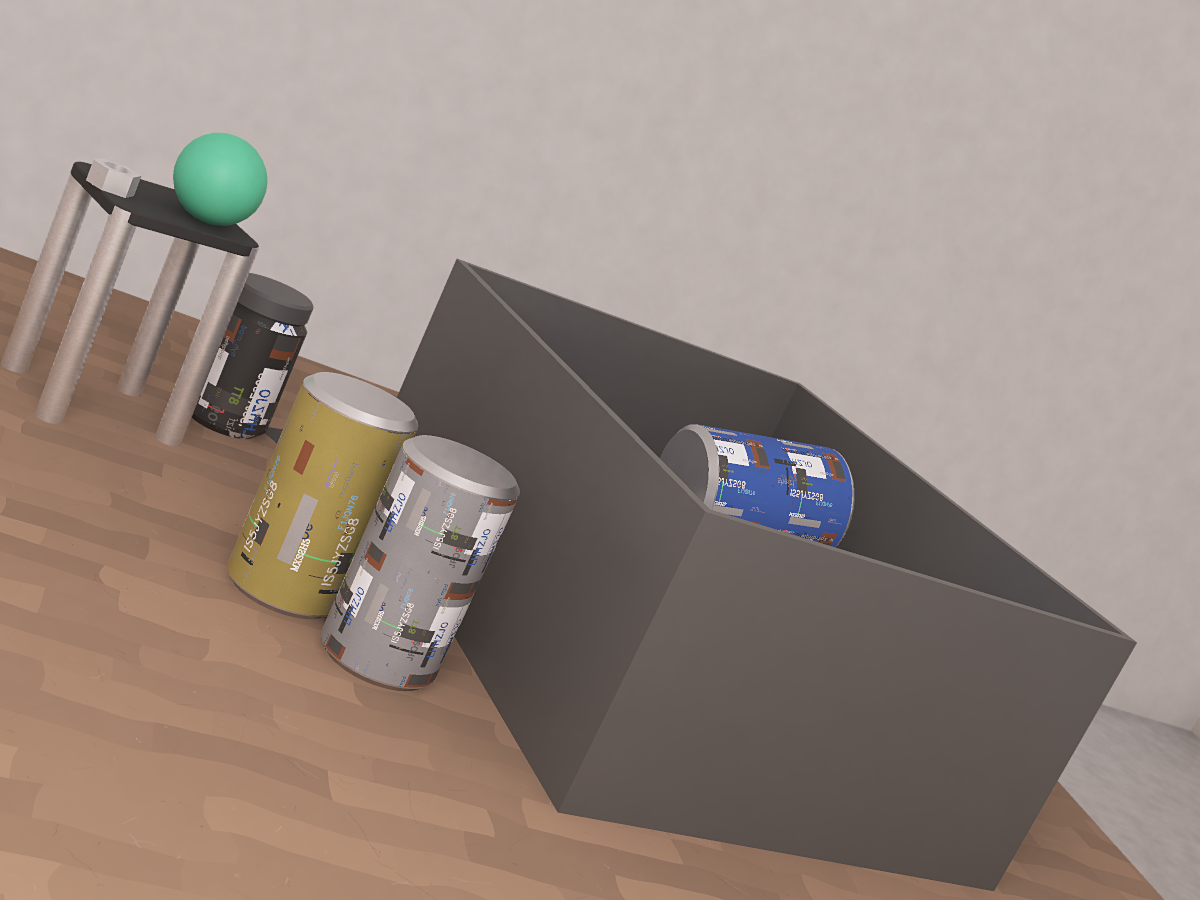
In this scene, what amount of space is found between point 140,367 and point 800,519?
1.472 ft

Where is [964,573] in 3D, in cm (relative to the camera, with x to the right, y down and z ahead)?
(23.1, 7.8, 102.3)

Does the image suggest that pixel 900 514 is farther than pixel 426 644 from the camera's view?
Yes

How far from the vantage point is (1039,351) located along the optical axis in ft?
13.761

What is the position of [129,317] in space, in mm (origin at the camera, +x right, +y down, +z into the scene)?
(-363, -102, 1248)

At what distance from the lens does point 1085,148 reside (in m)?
4.001

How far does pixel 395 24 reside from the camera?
3341 mm

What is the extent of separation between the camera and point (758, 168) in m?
3.734

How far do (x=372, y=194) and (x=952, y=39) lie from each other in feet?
4.610

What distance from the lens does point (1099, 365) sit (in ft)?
14.027

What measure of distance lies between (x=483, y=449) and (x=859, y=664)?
0.275 meters

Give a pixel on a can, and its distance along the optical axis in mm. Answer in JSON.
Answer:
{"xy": [318, 494], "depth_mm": 848}

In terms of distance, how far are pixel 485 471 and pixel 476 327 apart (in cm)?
21.7

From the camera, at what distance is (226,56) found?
325.7cm

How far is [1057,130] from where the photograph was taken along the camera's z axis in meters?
3.955

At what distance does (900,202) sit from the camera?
12.763ft

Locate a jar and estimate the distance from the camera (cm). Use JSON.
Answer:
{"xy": [254, 359], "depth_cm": 107.4}

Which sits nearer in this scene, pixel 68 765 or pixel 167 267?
pixel 68 765

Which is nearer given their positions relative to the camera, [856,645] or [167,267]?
[856,645]
